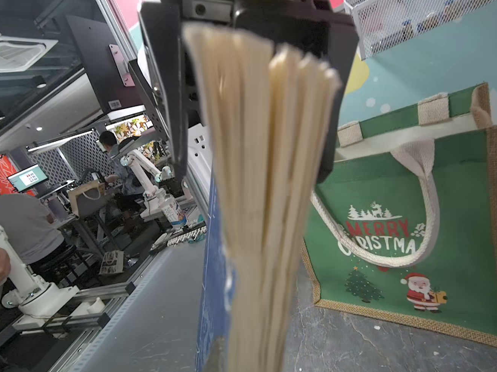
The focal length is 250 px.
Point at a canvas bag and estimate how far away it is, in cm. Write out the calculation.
Location: (369, 260)
Endpoints: (405, 107), (412, 325)
Size in pixels = sqrt((412 - 405)**2 + (325 - 107)**2) = 218 px
Real size ~ 30.4 cm
Distance = focal length * real size / size in pixels = 250 * 30.4 / 218 = 34.9 cm
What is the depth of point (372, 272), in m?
0.363
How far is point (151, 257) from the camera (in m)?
0.936
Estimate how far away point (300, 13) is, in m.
0.150
